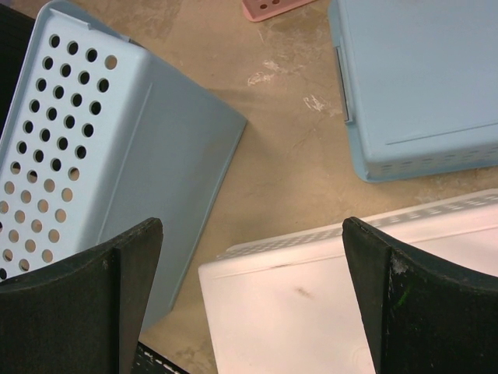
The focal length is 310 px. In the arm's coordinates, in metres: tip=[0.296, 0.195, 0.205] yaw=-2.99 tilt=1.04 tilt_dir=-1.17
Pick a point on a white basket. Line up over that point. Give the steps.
White basket: at (114, 142)
Spot straight below the gripper: (324, 222)
Gap right in the picture ~ -0.093 m
Gap up in the picture ~ 0.051 m
Picture right, in the arm's axes = (cos(yaw), sin(yaw)) = (cos(-2.99), sin(-2.99)) = (-0.989, -0.151)
Picture up, in the arm's axes = (-sin(yaw), cos(yaw)) = (0.151, -0.989)
Move = gap right * picture right + gap up * picture up = -0.093 * (-0.989, -0.151) + 0.051 * (0.151, -0.989) = (0.100, -0.036) m
Goal = tip + move = (0.296, 0.195) + (0.100, -0.036) = (0.396, 0.159) m
Distance to move = sqrt(0.100**2 + (-0.036)**2) = 0.106 m
Lined up to begin with (within 0.02 m)? 0.106 >= 0.02, so no
